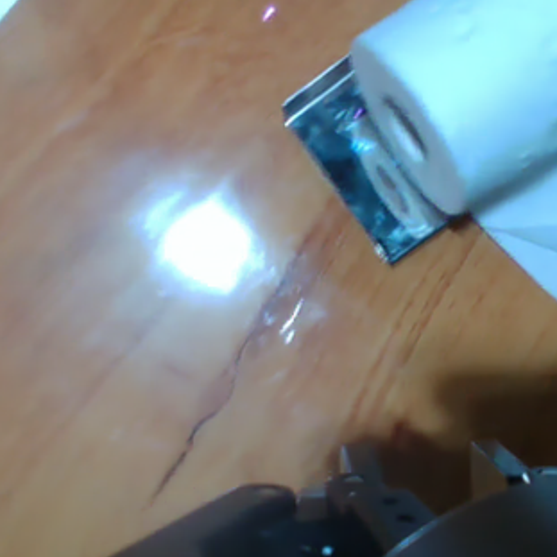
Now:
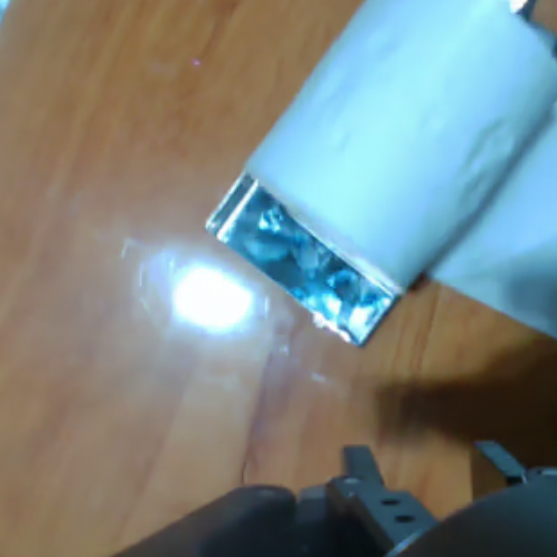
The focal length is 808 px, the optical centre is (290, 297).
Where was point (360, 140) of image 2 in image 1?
[481, 40]
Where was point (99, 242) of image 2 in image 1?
[173, 90]
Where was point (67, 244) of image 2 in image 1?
[141, 82]
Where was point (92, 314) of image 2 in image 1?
[144, 156]
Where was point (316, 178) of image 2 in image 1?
[428, 62]
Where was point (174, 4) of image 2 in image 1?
out of view
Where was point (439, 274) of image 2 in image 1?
[485, 220]
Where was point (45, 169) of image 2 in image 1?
[143, 4]
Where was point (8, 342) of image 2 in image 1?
[54, 158]
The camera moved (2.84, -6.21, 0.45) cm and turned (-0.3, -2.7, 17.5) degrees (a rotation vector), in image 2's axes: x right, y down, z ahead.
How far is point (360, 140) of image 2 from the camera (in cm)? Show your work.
Match in image 1: (481, 40)
Lens distortion: small
Without the rotation = (481, 40) rotated by (0.3, 2.7, -17.5) degrees = (433, -19)
Disparity in y = -19 - 140 = -159 px
Pixels from centre = -19 - 297 = -316 px
Depth = (focal length · move down - pixels from centre · move ahead) / disparity = (808 · (-6.21) - (-316) · 0.45) / (-159) = (-5017.68 - (-142.2)) / (-159) = -4875.48 / (-159) = 30.7 cm
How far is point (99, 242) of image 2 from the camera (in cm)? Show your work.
Match in image 1: (173, 90)
Lens distortion: small
Without the rotation = (173, 90) rotated by (0.3, 2.7, -17.5) degrees = (154, 126)
Disparity in y = 126 - 242 = -116 px
Pixels from centre = 126 - 297 = -171 px
Depth = (focal length · move down - pixels from centre · move ahead) / disparity = (808 · (-6.21) - (-171) · 0.45) / (-116) = (-5017.68 - (-76.95)) / (-116) = -4940.73 / (-116) = 42.6 cm
